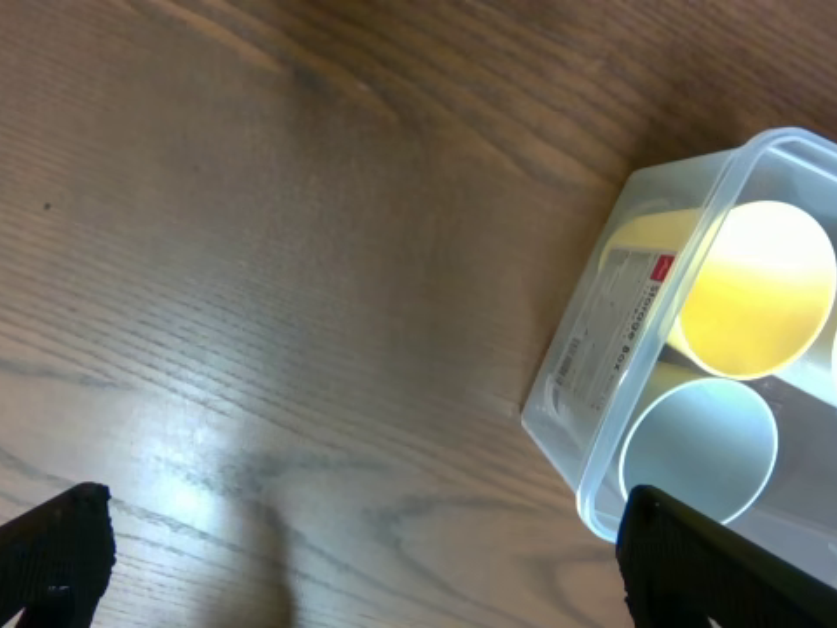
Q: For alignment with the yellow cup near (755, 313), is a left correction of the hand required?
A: Nope.
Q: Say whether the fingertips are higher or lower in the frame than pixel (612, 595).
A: Higher.
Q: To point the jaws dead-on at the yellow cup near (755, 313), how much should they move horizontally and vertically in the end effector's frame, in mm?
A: 184 millimeters to the right / 41 millimeters down.
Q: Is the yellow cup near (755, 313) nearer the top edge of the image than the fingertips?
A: Yep.
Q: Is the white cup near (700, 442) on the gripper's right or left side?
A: Right.
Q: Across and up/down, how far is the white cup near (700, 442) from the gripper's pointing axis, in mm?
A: 173 millimeters to the right / 110 millimeters down.
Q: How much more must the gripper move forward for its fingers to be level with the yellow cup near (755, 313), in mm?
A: Roughly 163 millimeters.
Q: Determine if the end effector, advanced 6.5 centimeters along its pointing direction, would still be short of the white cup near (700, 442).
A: Yep.
